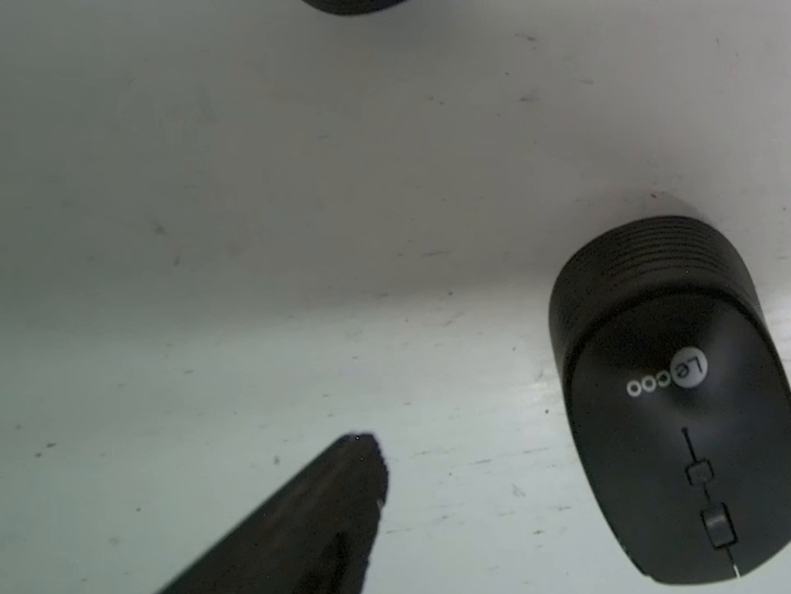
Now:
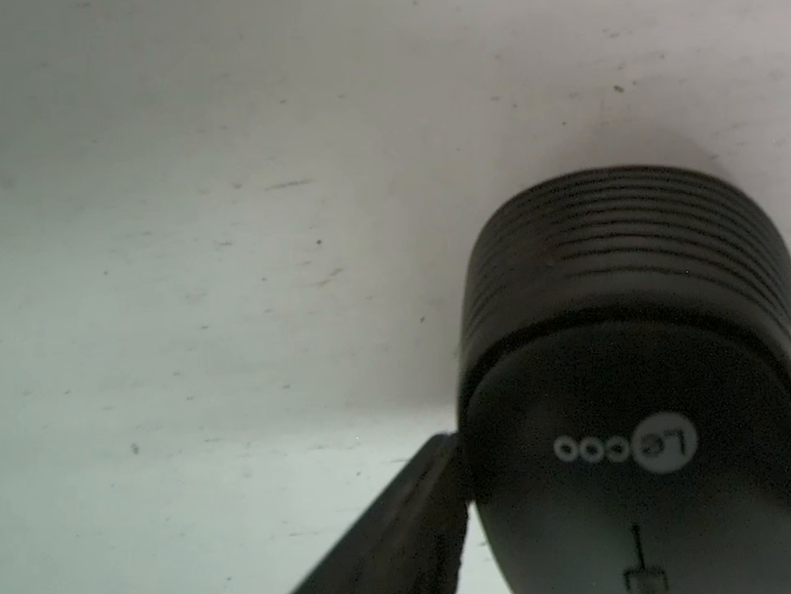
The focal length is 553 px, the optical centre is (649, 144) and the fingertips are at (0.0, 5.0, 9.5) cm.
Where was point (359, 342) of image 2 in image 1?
[468, 367]
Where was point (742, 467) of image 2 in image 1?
[737, 379]
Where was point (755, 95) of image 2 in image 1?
[733, 201]
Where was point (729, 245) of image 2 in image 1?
[714, 254]
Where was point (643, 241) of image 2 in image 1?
[665, 254]
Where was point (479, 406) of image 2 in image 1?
[583, 380]
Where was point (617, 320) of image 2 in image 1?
[655, 298]
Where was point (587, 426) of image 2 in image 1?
[644, 368]
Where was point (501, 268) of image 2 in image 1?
[576, 293]
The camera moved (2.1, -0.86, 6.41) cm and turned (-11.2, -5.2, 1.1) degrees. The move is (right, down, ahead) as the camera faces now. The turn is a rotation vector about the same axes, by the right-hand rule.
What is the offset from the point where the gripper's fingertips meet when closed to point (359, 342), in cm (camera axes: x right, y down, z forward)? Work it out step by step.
In image 1: (468, 367)
Lens distortion: small
Without the rotation = (468, 367) rotated by (11.2, 5.2, -1.1) degrees = (534, 248)
Shift in x = 534 - 359 = 175 px
Pixels from centre = 534 - 649 = -115 px
Depth = (focal length * move right - pixels from centre * move ahead) / shift = (553 * 2.1 - (-115) * 6.41) / 175 = (1161.3 - (-737.15)) / 175 = 1898.45 / 175 = 10.8 cm
Right of the camera: about -5.6 cm
Down from the camera: about 3.7 cm
From the fingertips = (right, down, depth) - fingertips = (-5.6, 3.7, 10.8) - (0.0, 5.0, 9.5) = (-5.6, -1.3, 1.3) cm
Would closing now pinch that exact spot? no
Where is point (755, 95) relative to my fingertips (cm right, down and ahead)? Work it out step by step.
In image 1: (733, 201)
Lens distortion: small
Without the rotation = (733, 201) rotated by (11.2, 5.2, -1.1) degrees = (785, 90)
Shift in x = 785 - 755 = 30 px
Pixels from centre = 785 - 649 = 136 px
Depth = (focal length * move right - pixels from centre * move ahead) / shift = (553 * 2.1 - 136 * 6.41) / 30 = (1161.3 - 871.76) / 30 = 289.54 / 30 = 9.7 cm
Right of the camera = (x - centre x) * depth / focal length = (755 - 649) * 9.7 / 553 = 1.9 cm
Down from the camera = (y - centre y) * depth / focal length = (95 - 144) * 9.7 / 553 = -0.9 cm
From the fingertips = (right, down, depth) - fingertips = (1.9, -0.9, 9.7) - (0.0, 5.0, 9.5) = (1.9, -5.9, 0.2) cm
Would closing now pinch that exact spot? no
